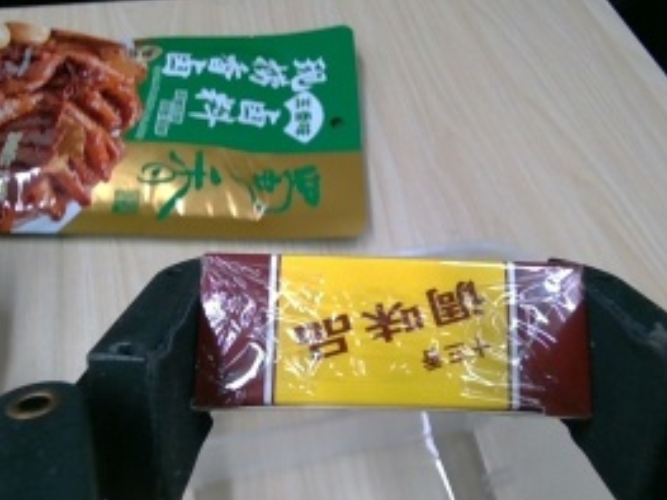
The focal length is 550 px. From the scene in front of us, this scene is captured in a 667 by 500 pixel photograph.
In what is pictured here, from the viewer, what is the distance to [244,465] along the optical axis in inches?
8.99

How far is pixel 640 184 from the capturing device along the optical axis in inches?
13.47

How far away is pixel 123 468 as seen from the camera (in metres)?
0.069

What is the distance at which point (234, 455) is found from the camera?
228 millimetres

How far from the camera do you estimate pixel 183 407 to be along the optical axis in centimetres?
7.6

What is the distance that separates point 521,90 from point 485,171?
8.6 centimetres

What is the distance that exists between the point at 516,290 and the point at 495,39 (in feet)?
1.229

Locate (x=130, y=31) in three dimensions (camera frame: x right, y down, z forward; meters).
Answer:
(-0.138, -0.148, 0.373)

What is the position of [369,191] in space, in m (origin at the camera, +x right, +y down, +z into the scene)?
(0.020, -0.033, 0.311)

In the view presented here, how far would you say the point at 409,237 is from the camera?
303 millimetres

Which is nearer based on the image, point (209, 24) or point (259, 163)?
point (259, 163)

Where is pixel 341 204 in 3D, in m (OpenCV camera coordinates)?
(0.004, -0.025, 0.301)

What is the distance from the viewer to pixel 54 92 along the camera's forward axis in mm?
319

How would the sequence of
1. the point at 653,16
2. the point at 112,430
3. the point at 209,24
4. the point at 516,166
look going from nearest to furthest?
the point at 112,430 < the point at 516,166 < the point at 209,24 < the point at 653,16

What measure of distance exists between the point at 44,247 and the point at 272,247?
116 millimetres

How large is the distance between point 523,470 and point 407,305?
0.185 m

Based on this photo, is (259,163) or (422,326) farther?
(259,163)

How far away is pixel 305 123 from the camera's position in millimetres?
330

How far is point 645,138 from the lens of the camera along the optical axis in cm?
36.6

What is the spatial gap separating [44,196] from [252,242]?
11.1cm

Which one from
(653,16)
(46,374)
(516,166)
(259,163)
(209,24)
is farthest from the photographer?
(653,16)

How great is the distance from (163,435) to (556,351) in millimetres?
57

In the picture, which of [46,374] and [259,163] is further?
[259,163]
